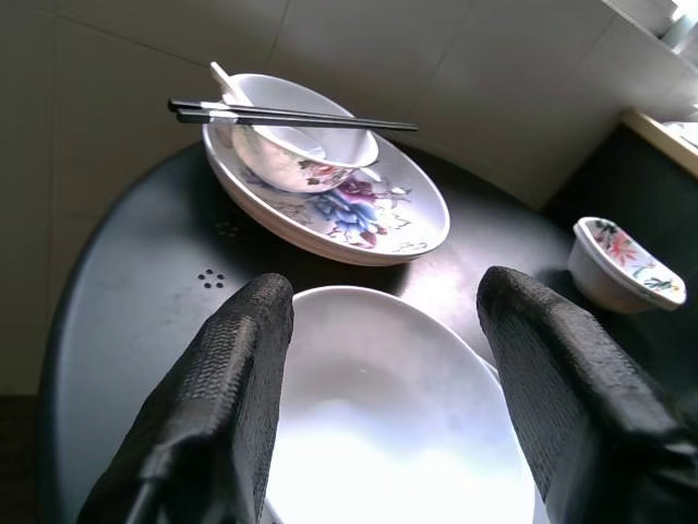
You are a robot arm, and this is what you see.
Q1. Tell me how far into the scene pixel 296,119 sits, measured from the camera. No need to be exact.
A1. around 32 centimeters

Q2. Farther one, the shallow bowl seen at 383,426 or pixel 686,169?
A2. pixel 686,169

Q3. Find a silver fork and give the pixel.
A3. not in the image

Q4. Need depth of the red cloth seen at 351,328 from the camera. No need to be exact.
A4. red cloth not found

